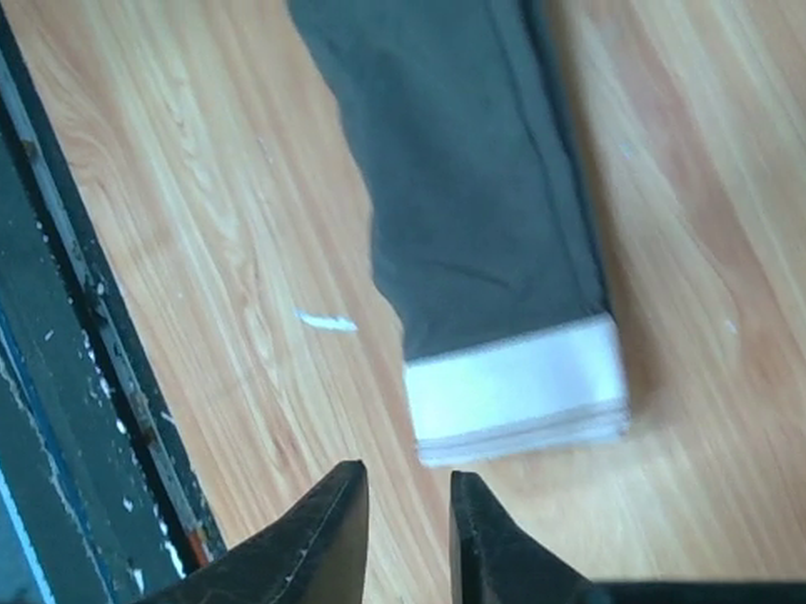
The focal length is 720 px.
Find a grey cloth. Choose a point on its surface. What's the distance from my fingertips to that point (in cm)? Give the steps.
Where the fingertips would meet: at (406, 483), depth ≈ 14.9 cm
Grey cloth: at (439, 70), depth ≈ 24.6 cm
Ahead = object depth − fingertip depth = 24.6 − 14.9 = 9.7 cm
Right of the fingertips ≈ 0.8 cm
Down from the fingertips ≈ -13.0 cm
Total distance = √(ahead² + right² + down²) = √(9.7² + 0.8² + (-13.0)²) = 16.2 cm
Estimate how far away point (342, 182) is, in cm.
29.2
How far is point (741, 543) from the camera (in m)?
0.24
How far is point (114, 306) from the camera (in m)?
0.39
